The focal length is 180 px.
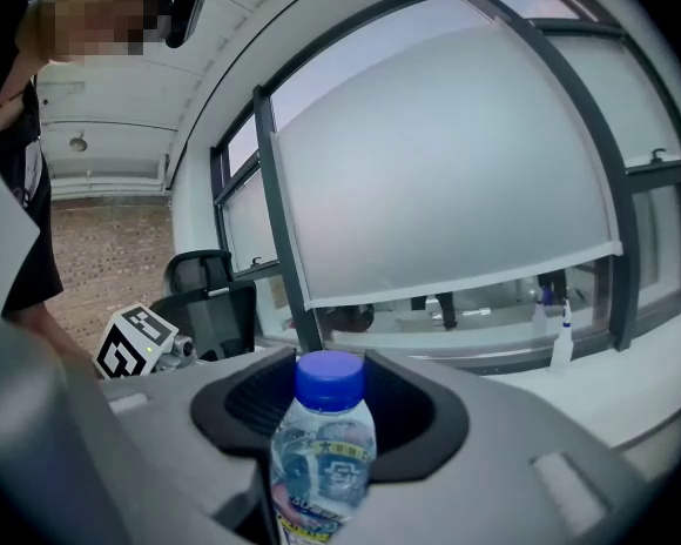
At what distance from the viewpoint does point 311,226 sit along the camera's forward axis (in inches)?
40.46

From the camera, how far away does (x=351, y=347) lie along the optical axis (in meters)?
1.077

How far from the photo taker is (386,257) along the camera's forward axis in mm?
829

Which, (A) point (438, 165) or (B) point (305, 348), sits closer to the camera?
(A) point (438, 165)

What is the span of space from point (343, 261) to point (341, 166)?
1.693ft

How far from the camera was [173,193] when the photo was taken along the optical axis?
178.7 centimetres

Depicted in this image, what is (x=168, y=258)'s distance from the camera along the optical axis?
5.998 feet

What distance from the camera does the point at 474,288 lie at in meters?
0.682

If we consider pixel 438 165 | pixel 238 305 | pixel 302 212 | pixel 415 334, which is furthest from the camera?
pixel 302 212

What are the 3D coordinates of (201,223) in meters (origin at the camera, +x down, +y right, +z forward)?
(-0.461, -1.336, 1.390)

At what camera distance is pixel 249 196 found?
1287mm

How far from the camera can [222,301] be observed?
653 mm

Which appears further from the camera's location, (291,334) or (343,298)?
(291,334)

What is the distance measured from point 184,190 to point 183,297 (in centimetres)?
168.6

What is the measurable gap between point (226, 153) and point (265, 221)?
1.215 metres

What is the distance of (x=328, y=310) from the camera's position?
1.155 meters

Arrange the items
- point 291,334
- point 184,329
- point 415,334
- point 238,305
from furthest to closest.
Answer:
point 291,334 > point 415,334 > point 238,305 > point 184,329

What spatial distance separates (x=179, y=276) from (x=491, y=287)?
1.243m

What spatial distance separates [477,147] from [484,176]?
12.9 centimetres

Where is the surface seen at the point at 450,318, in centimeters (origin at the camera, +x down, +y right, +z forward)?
(22.5, 52.6, 77.5)

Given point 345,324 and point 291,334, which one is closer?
point 345,324

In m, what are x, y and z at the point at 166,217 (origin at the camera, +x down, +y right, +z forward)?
(-0.759, -2.485, 1.812)

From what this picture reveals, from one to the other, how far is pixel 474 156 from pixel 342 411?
2.941ft
